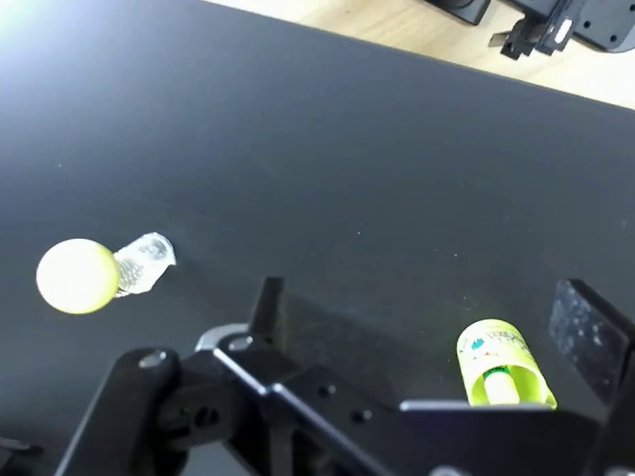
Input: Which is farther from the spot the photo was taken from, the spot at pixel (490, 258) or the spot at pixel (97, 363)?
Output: I'd go with the spot at pixel (97, 363).
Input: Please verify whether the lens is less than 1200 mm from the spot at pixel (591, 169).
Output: yes
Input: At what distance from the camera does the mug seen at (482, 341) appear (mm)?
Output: About 593 mm.
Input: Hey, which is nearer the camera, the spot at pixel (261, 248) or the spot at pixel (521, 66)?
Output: The spot at pixel (261, 248) is nearer.
